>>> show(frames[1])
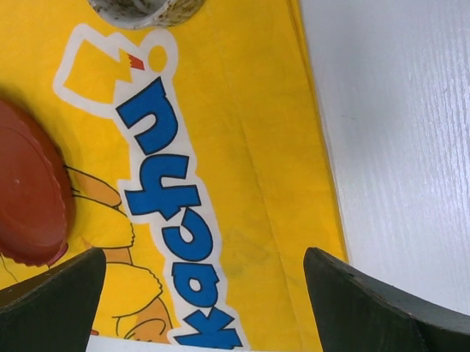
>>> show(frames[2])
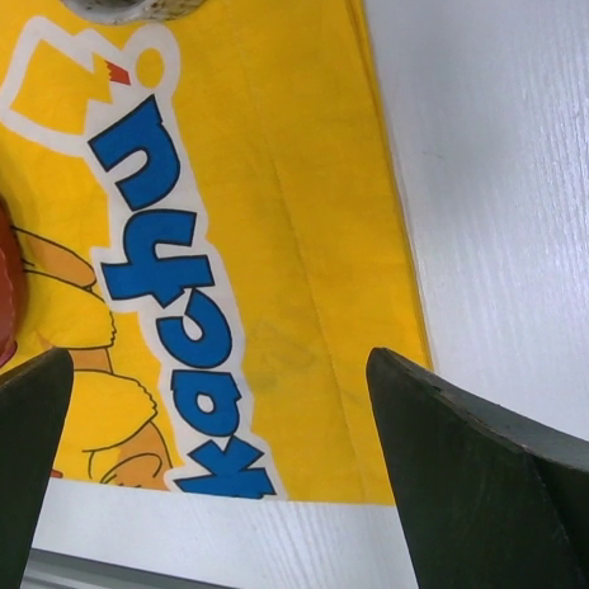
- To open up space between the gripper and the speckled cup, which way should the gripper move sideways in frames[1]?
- right
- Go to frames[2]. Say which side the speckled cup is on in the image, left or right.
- left
